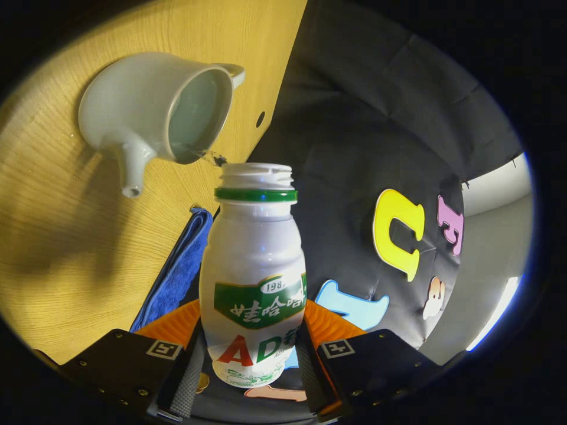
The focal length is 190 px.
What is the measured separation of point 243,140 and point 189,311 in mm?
418

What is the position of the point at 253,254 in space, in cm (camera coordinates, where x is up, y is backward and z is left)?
(-1.9, -7.0, 1.1)

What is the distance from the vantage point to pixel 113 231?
0.432ft

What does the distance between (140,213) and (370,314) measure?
64.1 centimetres

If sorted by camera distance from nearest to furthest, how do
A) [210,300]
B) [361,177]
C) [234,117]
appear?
[210,300] → [234,117] → [361,177]

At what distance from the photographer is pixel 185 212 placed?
0.294 m

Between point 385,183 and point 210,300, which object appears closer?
point 210,300

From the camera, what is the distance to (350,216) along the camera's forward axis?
1.785 ft

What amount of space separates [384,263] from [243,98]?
62.3 cm

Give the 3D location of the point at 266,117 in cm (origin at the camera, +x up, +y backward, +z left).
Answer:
(32.8, -50.9, 3.9)

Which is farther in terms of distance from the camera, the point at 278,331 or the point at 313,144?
the point at 313,144

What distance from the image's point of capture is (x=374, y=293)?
48.8 centimetres

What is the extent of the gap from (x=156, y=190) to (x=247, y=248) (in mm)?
187

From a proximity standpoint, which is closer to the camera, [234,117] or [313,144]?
[234,117]

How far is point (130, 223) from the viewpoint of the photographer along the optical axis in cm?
15.9

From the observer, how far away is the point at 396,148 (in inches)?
23.06

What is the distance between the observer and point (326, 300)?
1.472ft

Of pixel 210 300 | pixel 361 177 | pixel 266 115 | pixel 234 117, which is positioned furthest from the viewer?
pixel 361 177

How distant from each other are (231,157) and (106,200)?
0.316 m

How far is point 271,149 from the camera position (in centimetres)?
53.3

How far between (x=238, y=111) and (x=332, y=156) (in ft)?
1.144

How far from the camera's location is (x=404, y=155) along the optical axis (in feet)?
1.957

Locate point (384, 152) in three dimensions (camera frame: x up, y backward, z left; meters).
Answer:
(0.241, -0.583, -0.375)
